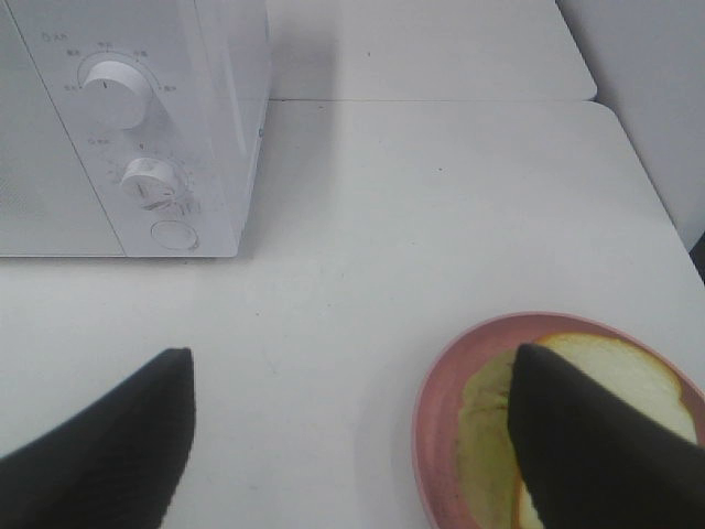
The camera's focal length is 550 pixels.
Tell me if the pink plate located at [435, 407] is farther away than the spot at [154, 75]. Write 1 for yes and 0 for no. 1
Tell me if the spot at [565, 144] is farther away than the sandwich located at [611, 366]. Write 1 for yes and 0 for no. 1
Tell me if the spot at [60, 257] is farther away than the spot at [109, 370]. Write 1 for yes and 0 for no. 1
